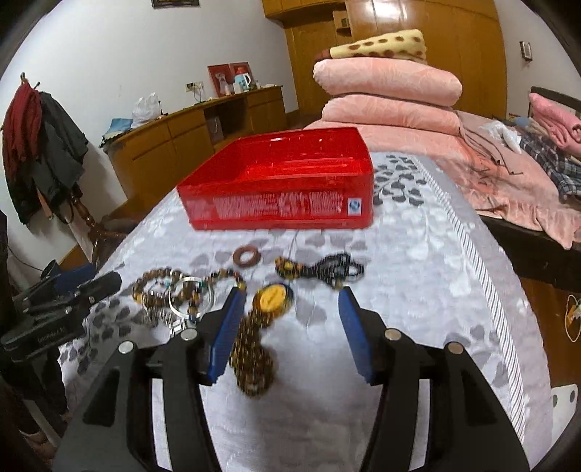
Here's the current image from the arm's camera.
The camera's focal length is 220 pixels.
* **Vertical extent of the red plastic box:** 2.6 inches
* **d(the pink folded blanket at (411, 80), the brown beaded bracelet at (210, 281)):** 37.2 inches
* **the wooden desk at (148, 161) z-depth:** 50.6 inches
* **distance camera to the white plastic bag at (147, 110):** 47.6 inches
